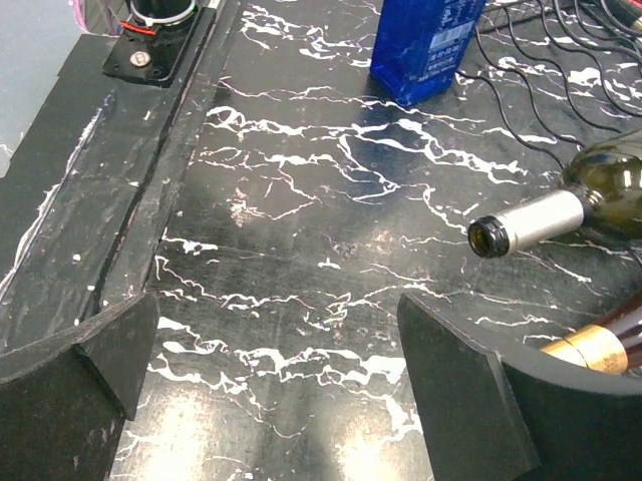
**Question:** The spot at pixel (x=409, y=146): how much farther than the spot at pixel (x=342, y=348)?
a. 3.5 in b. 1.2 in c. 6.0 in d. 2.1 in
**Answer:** a.

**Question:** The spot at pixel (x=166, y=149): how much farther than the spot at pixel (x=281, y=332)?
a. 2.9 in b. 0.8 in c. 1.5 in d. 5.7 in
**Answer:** a.

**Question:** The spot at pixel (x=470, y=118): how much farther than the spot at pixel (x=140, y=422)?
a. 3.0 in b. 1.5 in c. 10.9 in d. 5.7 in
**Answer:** d.

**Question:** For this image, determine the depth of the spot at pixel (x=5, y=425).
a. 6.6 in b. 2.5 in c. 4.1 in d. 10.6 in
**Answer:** b.

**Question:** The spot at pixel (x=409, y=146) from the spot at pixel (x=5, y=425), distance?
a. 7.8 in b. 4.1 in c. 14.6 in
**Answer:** c.

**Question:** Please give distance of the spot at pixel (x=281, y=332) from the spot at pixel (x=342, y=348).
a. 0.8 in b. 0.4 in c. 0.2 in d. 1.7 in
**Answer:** d.

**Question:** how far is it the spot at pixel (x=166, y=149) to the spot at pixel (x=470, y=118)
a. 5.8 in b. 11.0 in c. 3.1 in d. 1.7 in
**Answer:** b.

